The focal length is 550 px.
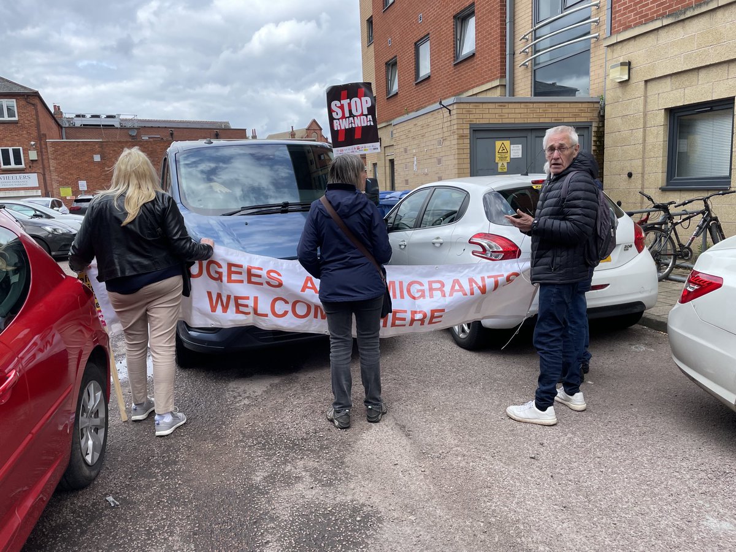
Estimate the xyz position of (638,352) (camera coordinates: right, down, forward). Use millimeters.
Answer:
(2504, 712, 5074)

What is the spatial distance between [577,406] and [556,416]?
0.64ft

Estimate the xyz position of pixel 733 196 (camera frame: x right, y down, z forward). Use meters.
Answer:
(5.21, -1.13, 7.83)

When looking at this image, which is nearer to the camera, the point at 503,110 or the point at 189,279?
the point at 189,279

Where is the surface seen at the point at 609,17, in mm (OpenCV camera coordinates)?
(4278, -4570, 9703)

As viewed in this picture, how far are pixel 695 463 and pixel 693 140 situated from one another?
713 centimetres

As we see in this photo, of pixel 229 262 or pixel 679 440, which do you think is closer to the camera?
pixel 679 440

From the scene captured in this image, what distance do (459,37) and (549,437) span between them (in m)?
14.1

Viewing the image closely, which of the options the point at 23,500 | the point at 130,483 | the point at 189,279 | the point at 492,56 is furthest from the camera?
the point at 492,56

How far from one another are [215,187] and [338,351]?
274 cm

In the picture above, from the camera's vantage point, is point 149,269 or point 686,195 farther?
point 686,195

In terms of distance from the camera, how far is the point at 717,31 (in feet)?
25.3

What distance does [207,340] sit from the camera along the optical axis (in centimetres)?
441

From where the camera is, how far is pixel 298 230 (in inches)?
196

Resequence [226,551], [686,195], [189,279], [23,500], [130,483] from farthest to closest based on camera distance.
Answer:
1. [686,195]
2. [189,279]
3. [130,483]
4. [226,551]
5. [23,500]

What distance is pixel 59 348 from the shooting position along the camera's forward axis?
8.68 feet

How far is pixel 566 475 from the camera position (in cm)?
306

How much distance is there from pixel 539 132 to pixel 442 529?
958 cm

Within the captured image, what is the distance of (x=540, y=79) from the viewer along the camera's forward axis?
12219 mm

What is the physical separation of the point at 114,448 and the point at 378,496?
1.84 m

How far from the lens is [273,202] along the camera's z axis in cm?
554

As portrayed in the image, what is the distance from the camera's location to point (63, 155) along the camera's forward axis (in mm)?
47188

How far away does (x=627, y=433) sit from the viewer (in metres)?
3.53
